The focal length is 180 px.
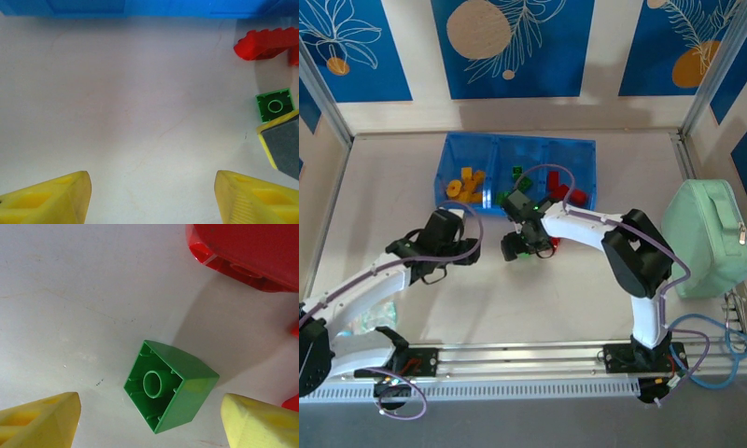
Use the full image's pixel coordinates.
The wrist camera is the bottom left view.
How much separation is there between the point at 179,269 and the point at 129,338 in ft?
0.147

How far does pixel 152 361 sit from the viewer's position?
9.9 cm

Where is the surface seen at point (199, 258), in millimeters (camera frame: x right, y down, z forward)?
(24, -37, 86)

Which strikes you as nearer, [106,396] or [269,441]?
[269,441]

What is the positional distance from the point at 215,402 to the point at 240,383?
18mm

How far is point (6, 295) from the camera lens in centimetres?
10.9

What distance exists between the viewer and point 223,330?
0.096m

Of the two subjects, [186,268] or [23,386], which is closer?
[186,268]

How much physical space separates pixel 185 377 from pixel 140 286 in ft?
0.170

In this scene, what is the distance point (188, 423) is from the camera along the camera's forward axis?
0.114 m

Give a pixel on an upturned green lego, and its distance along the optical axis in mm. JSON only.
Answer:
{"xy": [170, 385], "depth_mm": 86}

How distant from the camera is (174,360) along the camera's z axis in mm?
85

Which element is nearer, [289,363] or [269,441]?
[269,441]

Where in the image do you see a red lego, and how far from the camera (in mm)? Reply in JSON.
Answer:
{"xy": [243, 252], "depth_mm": 58}

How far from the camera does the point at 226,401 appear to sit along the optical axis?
0.089 m

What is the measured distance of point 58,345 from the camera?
0.113 metres

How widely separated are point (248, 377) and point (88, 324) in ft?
0.310

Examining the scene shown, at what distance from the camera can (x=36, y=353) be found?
0.382ft

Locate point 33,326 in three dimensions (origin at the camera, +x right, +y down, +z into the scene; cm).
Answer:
(-7.1, -0.6, 11.2)
